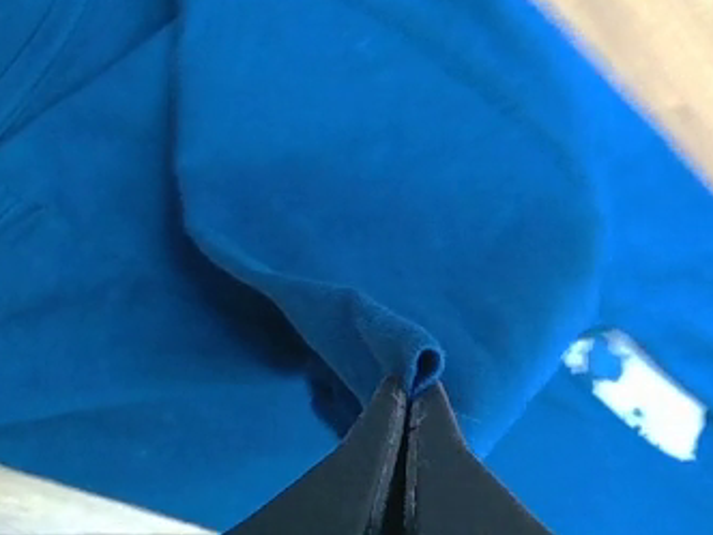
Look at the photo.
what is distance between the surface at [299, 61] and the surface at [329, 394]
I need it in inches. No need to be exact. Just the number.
4
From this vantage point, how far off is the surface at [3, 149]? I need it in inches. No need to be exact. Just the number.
9
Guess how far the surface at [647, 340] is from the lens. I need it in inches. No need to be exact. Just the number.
15
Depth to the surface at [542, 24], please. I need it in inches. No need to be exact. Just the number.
12
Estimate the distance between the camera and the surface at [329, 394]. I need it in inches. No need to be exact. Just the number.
11
